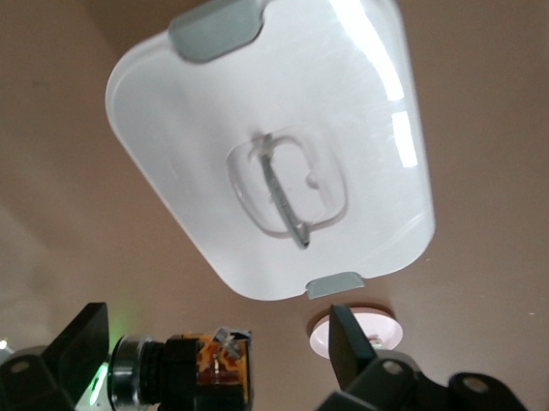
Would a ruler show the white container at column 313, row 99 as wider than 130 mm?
yes
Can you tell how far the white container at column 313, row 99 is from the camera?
29.0 cm or so.
